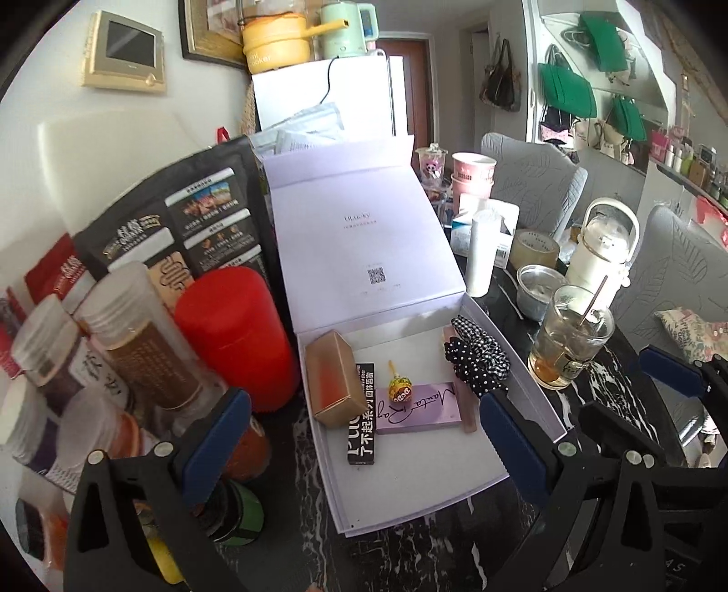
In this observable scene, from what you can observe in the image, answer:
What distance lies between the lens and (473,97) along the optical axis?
81.65 inches

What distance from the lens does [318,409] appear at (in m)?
0.251

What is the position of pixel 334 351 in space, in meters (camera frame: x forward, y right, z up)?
(0.293, -0.030, -0.046)

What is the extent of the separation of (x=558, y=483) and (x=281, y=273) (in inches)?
14.58

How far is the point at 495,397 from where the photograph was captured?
0.315 ft

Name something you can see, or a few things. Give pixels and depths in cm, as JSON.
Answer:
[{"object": "black pouch", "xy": [181, 219], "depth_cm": 24.8}, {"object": "open lilac box", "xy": [432, 469], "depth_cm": 23.8}, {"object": "lollipop", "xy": [399, 392], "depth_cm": 26.7}, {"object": "purple card", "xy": [418, 412], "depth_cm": 27.2}, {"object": "red canister", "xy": [231, 333], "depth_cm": 21.8}, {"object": "gold carton", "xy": [331, 378], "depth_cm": 26.9}]

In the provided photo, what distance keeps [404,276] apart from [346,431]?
19.6 centimetres

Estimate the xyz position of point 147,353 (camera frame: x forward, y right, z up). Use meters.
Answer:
(0.140, -0.139, -0.029)

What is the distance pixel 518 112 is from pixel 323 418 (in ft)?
7.260

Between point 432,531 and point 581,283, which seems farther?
point 581,283

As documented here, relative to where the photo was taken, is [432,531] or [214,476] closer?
[214,476]

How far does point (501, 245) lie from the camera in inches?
17.52

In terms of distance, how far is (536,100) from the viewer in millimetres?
1161

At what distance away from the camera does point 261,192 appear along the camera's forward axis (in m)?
0.302

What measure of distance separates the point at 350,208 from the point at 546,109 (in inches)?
74.09

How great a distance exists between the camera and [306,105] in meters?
0.723

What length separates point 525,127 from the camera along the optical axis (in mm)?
1368

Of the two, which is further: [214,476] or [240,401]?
[240,401]
